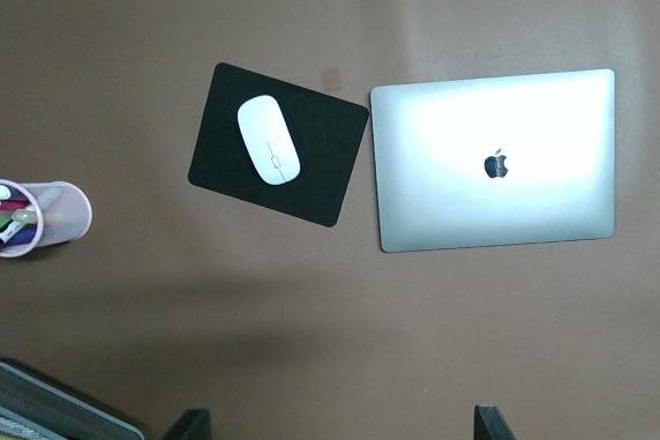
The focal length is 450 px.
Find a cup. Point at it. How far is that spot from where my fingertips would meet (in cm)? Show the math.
Where the fingertips would meet: pixel (344, 416), depth ~ 16.4 cm
Cup: pixel (62, 208), depth ~ 58.2 cm
Forward = object depth - fingertip depth = 58.2 - 16.4 = 41.8 cm
Right of the fingertips ~ -39.7 cm
Down from the fingertips ~ -11.3 cm
Straight-line distance = sqrt(forward**2 + right**2 + down**2) = sqrt(41.8**2 + (-39.7)**2 + (-11.3)**2) = 58.7 cm
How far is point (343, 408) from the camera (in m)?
0.64
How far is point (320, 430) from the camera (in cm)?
64.2
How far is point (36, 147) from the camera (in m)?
0.60
